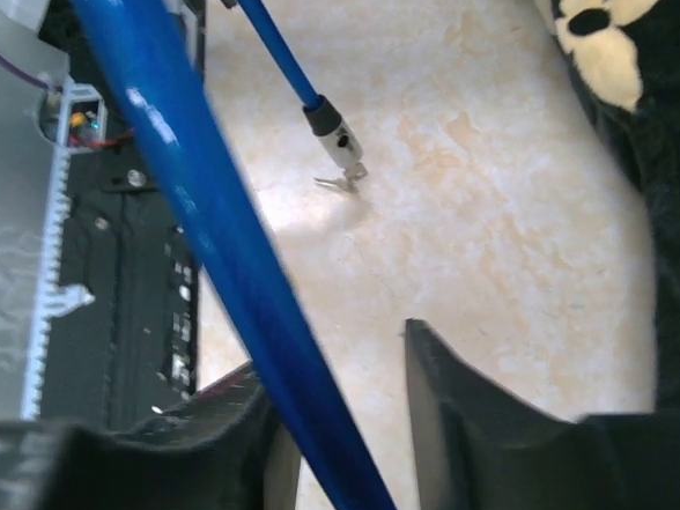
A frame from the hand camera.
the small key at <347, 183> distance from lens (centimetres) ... 45.1
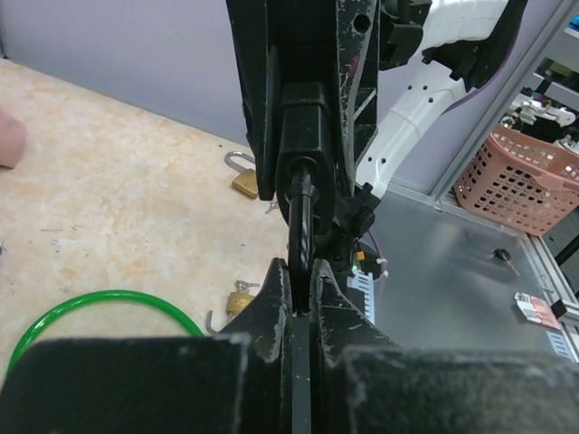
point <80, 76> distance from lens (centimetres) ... 87.0
